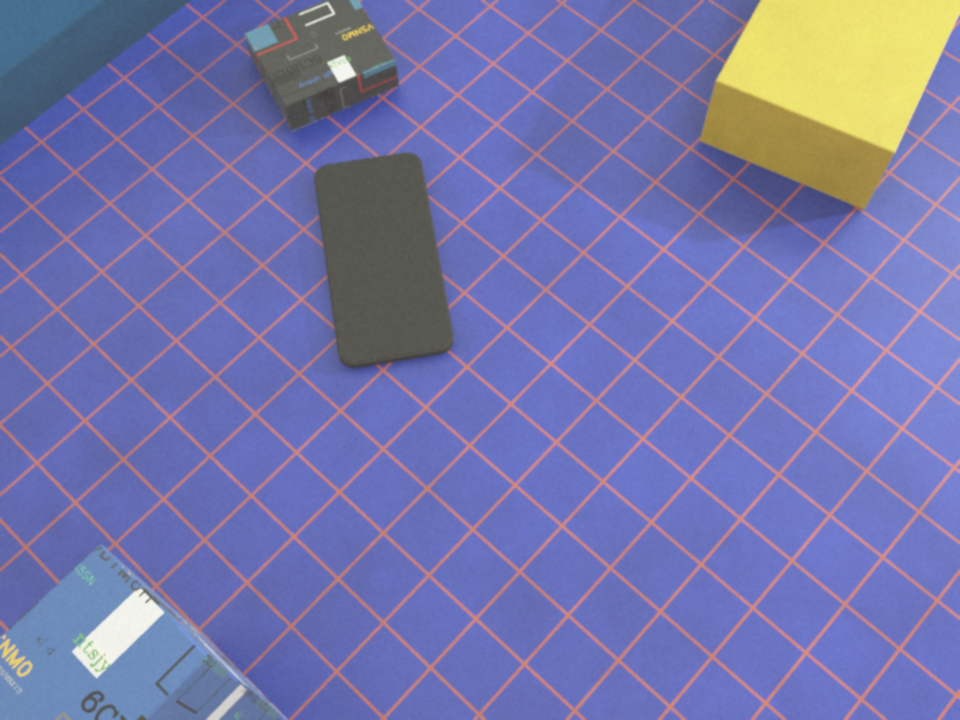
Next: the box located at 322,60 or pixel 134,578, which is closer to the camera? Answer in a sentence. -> It looks like pixel 134,578 is nearer.
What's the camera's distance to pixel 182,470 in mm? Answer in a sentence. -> That's 702 mm.
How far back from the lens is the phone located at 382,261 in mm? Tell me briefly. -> 751 mm from the camera.
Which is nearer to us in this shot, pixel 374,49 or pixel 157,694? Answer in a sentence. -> Pixel 157,694 sits closer.
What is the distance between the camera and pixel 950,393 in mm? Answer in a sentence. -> I'd say 715 mm.
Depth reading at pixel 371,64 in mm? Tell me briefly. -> Around 793 mm.
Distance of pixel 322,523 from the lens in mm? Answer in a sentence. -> It's about 687 mm away.
